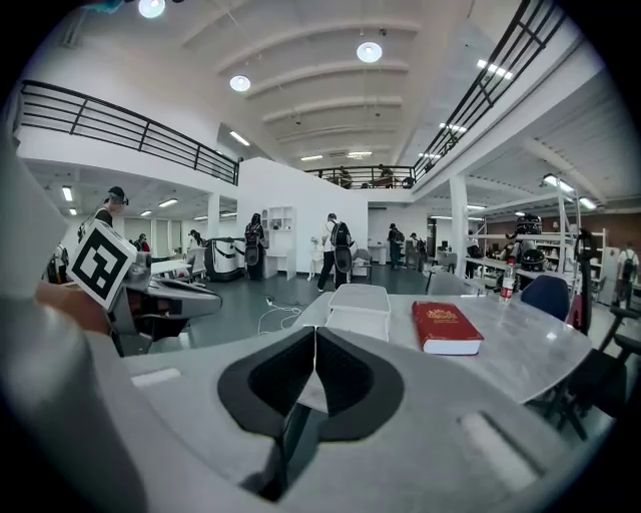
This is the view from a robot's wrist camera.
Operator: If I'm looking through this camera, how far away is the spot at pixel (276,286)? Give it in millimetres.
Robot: 3180 mm or so.
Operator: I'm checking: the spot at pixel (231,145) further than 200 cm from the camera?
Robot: Yes
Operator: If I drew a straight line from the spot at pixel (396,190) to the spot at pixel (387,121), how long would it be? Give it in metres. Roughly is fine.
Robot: About 2.60 m, straight-line.
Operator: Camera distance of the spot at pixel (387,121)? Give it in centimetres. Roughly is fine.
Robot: I'd say 403 cm.
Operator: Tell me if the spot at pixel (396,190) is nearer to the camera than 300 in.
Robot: Yes
